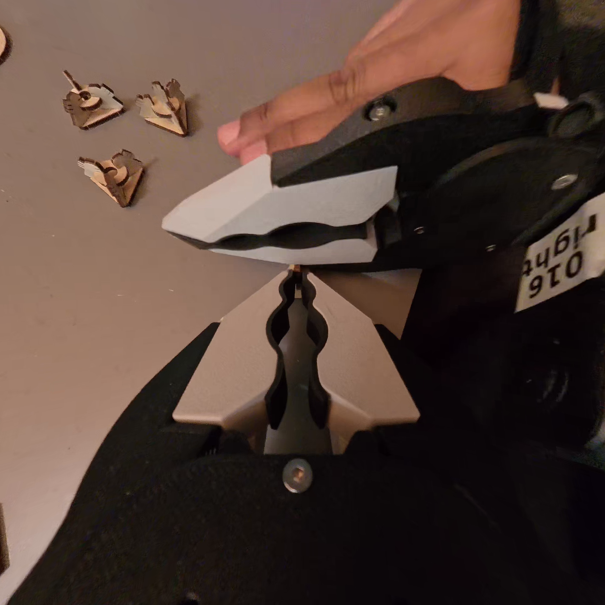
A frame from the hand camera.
point 296,248 → the grey table at 98,294 length	116 millimeters.
point 26,319 → point 324,394 length	166 millimeters.
point 146,488 → point 315,282 length	94 millimeters.
